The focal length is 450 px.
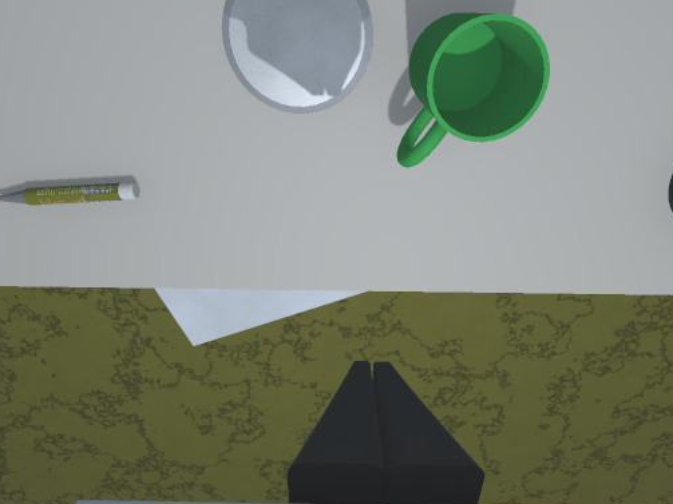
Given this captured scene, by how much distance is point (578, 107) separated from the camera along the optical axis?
1.061 feet

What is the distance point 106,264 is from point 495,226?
0.328 meters

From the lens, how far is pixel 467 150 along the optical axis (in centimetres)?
34.0

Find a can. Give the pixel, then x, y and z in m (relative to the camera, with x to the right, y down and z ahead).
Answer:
[297, 30], at (-0.016, -0.095, 0.192)

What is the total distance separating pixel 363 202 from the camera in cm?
36.1

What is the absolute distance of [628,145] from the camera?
336mm

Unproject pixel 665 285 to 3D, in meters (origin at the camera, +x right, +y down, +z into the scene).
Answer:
(0.290, 0.029, 0.395)

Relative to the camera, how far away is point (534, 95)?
9.92 inches

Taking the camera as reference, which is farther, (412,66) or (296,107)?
(412,66)

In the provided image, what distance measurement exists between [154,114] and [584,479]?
1.732 meters

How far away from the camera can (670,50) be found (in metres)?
0.304

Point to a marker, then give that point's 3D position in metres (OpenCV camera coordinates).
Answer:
(72, 194), at (-0.198, -0.044, 0.346)

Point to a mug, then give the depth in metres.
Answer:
(474, 80), 0.312 metres

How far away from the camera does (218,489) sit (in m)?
1.537

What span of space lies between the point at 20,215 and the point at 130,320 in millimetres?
908

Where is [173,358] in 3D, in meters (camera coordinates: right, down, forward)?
(-0.448, 0.294, 1.268)

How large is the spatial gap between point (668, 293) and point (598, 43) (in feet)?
0.768

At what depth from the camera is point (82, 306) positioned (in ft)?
3.895
